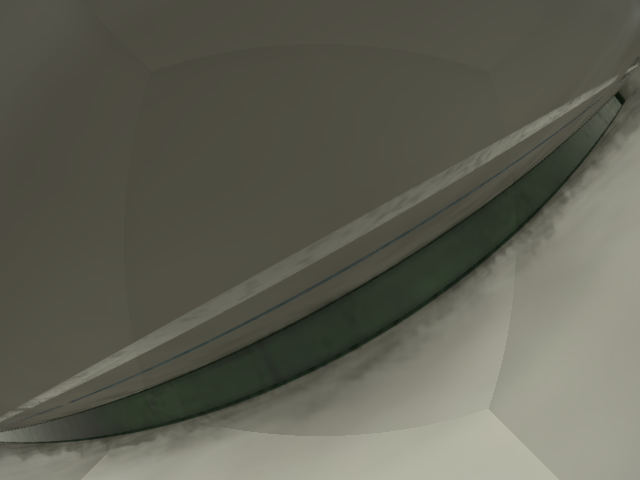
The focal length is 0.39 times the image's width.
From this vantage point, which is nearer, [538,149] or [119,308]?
[119,308]

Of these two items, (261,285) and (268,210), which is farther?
(261,285)

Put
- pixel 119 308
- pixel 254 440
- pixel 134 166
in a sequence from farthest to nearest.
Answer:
pixel 254 440 → pixel 119 308 → pixel 134 166

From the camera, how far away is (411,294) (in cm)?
126.6

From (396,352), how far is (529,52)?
693 mm

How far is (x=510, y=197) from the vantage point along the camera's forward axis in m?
1.370

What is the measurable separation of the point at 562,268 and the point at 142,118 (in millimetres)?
583

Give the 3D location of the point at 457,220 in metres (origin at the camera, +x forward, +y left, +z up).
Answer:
(1.011, -0.622, 0.088)

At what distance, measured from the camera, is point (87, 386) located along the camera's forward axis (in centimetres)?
33.7

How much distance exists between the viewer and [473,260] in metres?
1.281

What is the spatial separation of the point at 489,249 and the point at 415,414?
54.77 inches

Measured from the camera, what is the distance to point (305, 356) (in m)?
1.221

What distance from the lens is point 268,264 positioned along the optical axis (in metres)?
0.247

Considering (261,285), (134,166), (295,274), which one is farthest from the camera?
(295,274)

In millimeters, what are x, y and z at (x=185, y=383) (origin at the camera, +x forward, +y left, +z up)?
(1209, 831, -886)

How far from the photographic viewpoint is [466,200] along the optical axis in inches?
24.19

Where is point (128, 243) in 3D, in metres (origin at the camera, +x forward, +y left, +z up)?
(0.106, 0.102, -0.002)

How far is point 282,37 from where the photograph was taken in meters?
0.062

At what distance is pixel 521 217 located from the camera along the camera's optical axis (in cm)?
132.1

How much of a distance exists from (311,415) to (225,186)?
53.1 cm

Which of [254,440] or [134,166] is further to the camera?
[254,440]

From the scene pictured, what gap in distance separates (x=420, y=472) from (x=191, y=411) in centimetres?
159.6

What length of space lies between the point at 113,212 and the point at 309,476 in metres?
0.338
